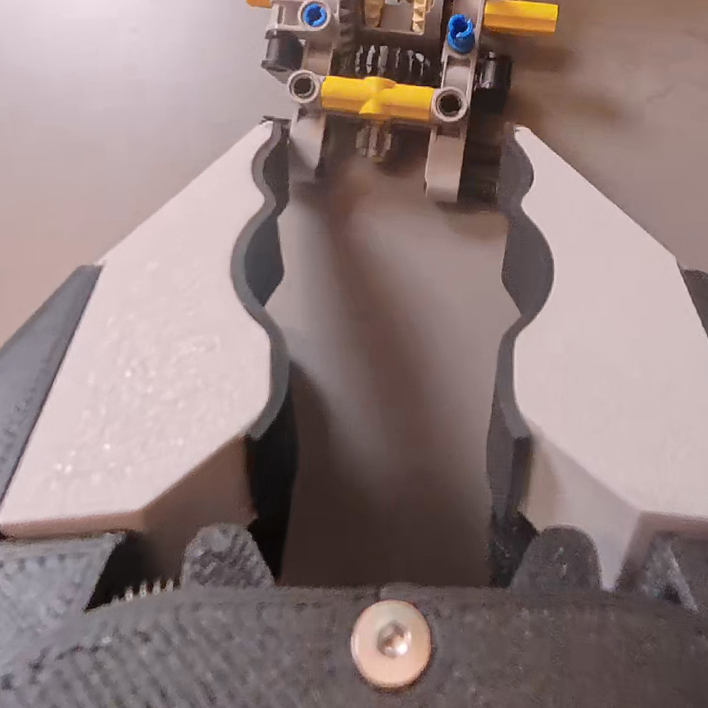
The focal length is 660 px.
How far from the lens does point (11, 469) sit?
7.4 cm

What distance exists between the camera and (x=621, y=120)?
14.5 centimetres

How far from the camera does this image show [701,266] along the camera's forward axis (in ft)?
0.46

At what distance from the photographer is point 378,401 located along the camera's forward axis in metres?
0.15

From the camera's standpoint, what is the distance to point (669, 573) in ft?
0.21

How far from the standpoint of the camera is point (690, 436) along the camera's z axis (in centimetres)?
7.2

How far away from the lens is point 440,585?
0.480 ft
